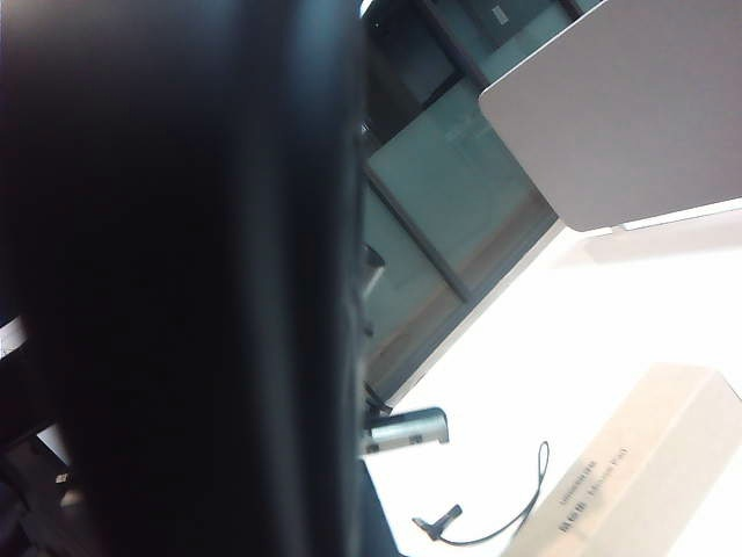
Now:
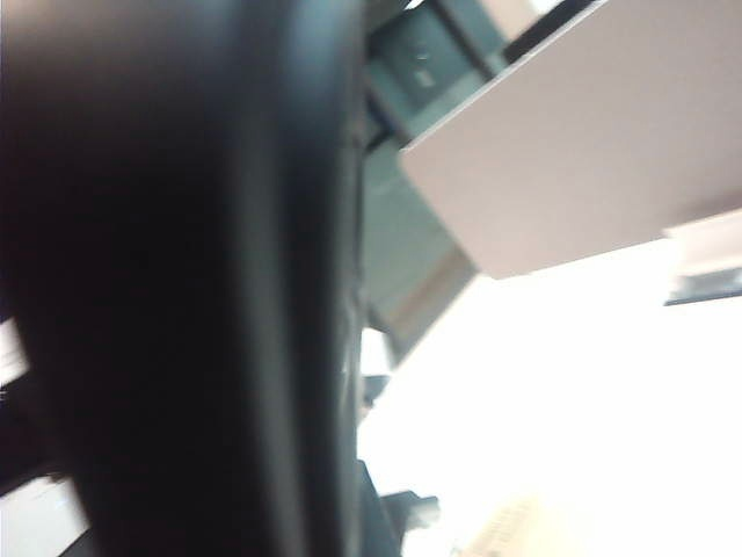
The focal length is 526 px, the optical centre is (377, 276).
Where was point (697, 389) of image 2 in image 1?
out of view
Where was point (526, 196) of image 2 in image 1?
[620, 137]
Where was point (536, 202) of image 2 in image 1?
[630, 143]
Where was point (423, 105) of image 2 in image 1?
[499, 43]
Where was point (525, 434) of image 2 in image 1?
[611, 387]
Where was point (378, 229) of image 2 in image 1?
[449, 177]
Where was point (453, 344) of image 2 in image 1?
[532, 294]
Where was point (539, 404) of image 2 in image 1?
[627, 357]
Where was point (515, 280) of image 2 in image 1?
[600, 228]
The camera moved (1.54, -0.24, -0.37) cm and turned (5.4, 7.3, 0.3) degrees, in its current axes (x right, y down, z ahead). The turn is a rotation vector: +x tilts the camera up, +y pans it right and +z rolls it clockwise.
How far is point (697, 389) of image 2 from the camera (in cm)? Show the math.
Same point in image 1: out of view, so can't triangulate
Depth by eye ≈ 51.8 cm
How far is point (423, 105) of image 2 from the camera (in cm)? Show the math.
Same point in image 1: (499, 43)
Lens distortion: small
Without the rotation = (499, 43) rotated by (-5.4, -7.3, -0.3) degrees = (426, 104)
Parallax in x = 426 − 423 = 3 px, too small to triangulate
Depth by eye ≈ 351.1 cm
